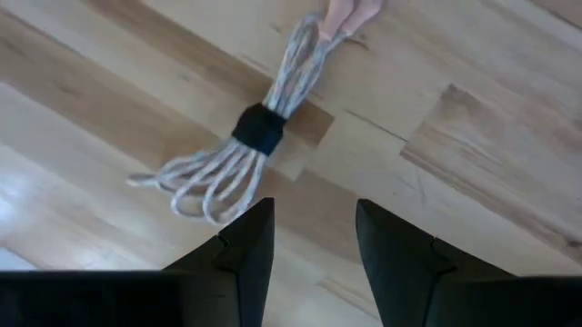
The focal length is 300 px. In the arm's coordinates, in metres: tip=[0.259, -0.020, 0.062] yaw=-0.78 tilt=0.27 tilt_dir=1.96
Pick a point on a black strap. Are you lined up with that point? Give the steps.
Black strap: pixel (257, 132)
Spot straight below the gripper: (340, 171)
Offset right in the picture ~ -0.041 m
Offset up in the picture ~ 0.026 m
Picture right, in the arm's axes = (cos(yaw), sin(yaw)) = (cos(-0.78), sin(-0.78)) = (0.711, -0.703)
Picture up, in the arm's axes = (-sin(yaw), cos(yaw)) = (0.703, 0.711)
Move = offset right * picture right + offset up * picture up = -0.041 * (0.711, -0.703) + 0.026 * (0.703, 0.711) = (-0.011, 0.047) m
Goal = tip + move = (0.259, -0.020) + (-0.011, 0.047) = (0.248, 0.027) m
Distance to move = sqrt((-0.011)**2 + 0.047**2) = 0.048 m
Lined up (within 0.02 m)? 0.048 >= 0.02, so no
